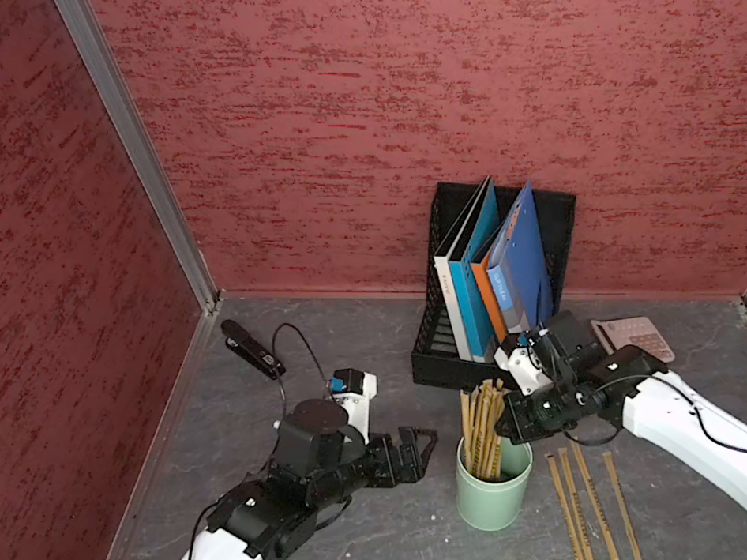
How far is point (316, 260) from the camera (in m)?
1.19
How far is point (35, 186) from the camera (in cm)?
76.2
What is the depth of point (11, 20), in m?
0.72
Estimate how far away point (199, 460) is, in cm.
98.9
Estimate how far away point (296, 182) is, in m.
1.05
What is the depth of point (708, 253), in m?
1.17
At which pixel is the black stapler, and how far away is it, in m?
(238, 341), 1.109 m
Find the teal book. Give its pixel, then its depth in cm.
(471, 312), 92.4 cm
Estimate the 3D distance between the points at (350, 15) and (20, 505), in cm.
80.2
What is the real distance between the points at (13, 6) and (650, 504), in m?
1.14
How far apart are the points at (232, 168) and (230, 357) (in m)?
0.36
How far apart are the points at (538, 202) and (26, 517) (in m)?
0.91
